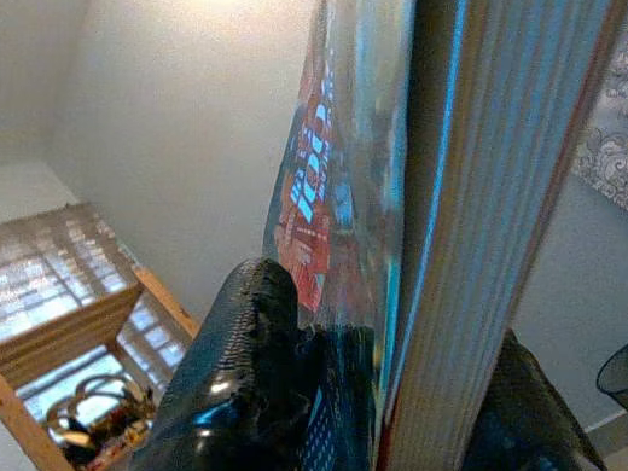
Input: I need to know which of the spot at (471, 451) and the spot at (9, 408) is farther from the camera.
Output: spot at (9, 408)
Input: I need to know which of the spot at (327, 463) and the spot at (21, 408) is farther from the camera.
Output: spot at (21, 408)
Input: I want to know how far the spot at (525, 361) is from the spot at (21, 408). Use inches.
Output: 52.0
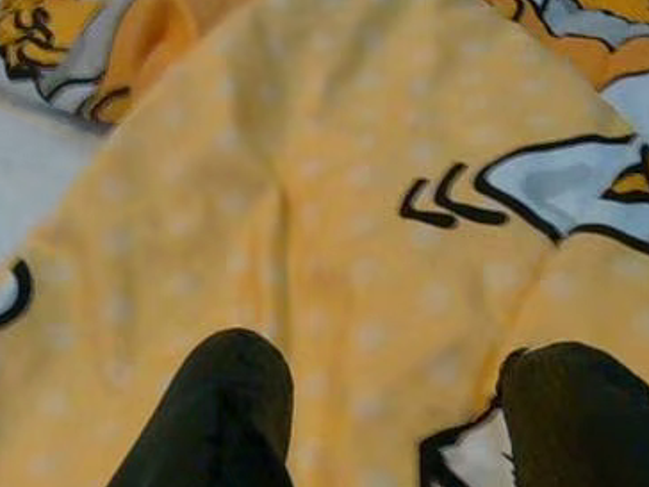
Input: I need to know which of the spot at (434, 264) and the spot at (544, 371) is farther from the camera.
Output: spot at (434, 264)
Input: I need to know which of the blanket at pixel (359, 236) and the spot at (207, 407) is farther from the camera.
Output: blanket at pixel (359, 236)
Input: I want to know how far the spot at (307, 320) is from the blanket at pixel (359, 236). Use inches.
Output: 1.4
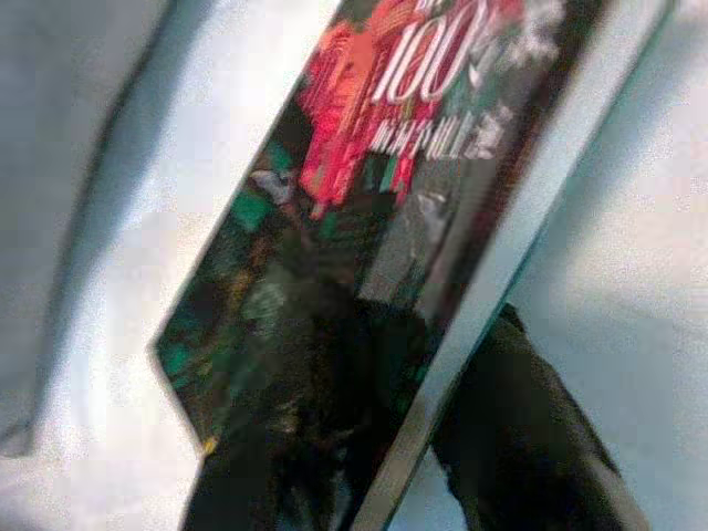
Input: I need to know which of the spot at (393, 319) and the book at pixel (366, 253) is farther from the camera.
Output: book at pixel (366, 253)
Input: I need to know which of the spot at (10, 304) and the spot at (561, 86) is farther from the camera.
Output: spot at (10, 304)
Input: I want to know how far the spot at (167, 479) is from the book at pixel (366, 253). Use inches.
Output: 6.0
